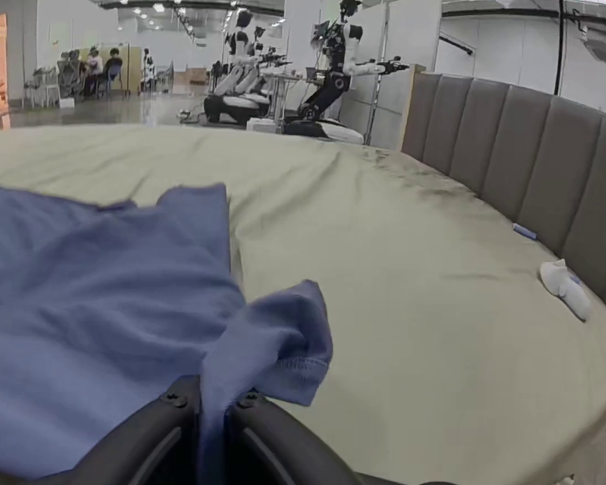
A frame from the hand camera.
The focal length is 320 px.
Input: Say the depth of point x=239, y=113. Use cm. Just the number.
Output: 388.6
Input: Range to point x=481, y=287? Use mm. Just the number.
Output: 407
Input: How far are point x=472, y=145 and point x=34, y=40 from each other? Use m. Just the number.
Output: 8.044
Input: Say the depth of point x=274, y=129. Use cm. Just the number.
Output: 355.6
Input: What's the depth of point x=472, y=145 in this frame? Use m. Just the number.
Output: 0.907
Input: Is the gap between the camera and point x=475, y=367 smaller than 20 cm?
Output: Nope.
